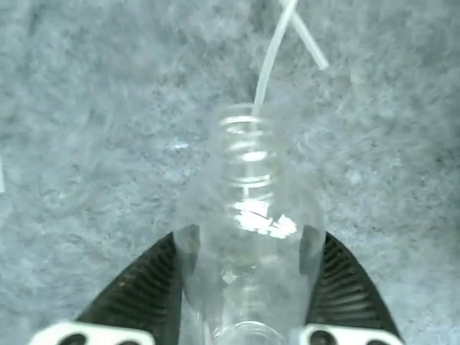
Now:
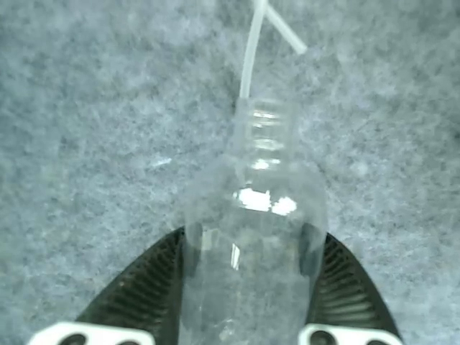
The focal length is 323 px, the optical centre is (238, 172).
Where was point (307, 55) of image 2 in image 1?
[325, 71]
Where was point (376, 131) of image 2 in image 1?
[373, 146]
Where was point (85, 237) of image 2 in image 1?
[99, 204]
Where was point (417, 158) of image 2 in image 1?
[402, 174]
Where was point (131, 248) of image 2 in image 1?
[141, 219]
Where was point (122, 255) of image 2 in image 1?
[131, 224]
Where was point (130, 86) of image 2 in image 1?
[161, 72]
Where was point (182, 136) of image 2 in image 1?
[200, 125]
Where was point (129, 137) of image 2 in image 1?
[152, 119]
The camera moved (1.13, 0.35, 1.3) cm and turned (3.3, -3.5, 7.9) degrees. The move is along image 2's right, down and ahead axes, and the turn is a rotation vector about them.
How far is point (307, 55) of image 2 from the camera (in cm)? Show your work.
Match in image 1: (325, 71)
Lens distortion: small
Corrected for the turn = (325, 71) rotated by (-3.3, 3.5, -7.9) degrees = (331, 77)
Shift in x = 331 - 307 = 24 px
Pixels from centre = 331 - 238 = 93 px
Depth = (focal length × move right - pixels from centre × move ahead) / shift = (323 × 1.13 - 93 × 1.3) / 24 = (364.99 - 120.9) / 24 = 244.09 / 24 = 10.2 cm
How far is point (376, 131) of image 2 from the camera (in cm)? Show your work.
Match in image 1: (373, 146)
Lens distortion: small
Corrected for the turn = (373, 146) rotated by (-3.3, 3.5, -7.9) degrees = (392, 144)
Shift in x = 392 - 376 = 16 px
Pixels from centre = 392 - 238 = 154 px
Depth = (focal length × move right - pixels from centre × move ahead) / shift = (323 × 1.13 - 154 × 1.3) / 16 = (364.99 - 200.2) / 16 = 164.79 / 16 = 10.3 cm
